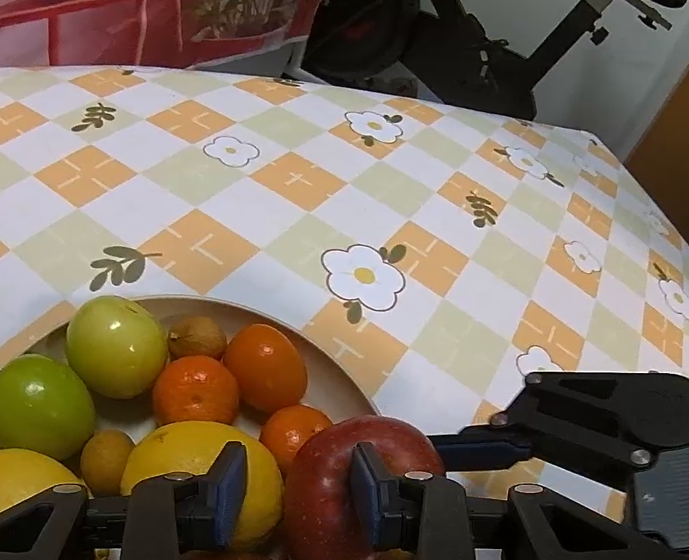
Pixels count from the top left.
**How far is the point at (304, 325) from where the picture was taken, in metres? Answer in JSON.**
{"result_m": 0.288}

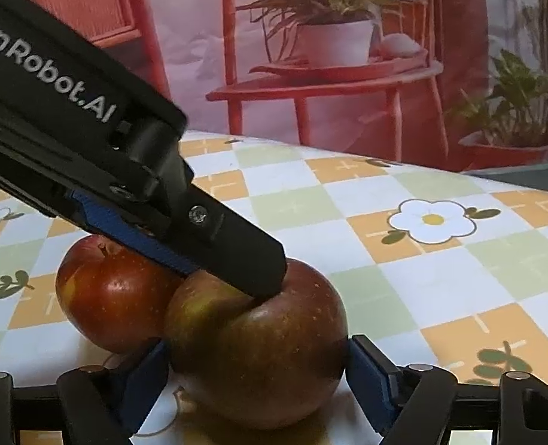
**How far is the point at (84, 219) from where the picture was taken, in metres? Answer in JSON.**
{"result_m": 0.150}

